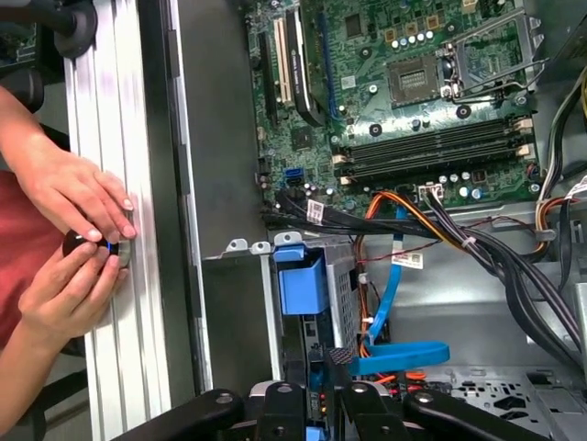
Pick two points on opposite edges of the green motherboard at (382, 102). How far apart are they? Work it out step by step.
Real size ≈ 24.4 cm
Opposite edges: (256, 111), (525, 92)
Size in the image = √((525 − 256)² + (111 − 92)²) = 270 px
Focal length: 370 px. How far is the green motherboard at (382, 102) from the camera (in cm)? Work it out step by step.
Distance from the camera = focal length × real size / size in the image = 370 × 24.4 / 270 = 33.4 cm
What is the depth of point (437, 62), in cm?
31.8
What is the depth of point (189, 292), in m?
0.222
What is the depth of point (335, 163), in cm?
33.3
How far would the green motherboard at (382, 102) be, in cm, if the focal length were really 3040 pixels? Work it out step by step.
Distance from the camera = focal length × real size / size in the image = 3040 × 24.4 / 270 = 274.7 cm
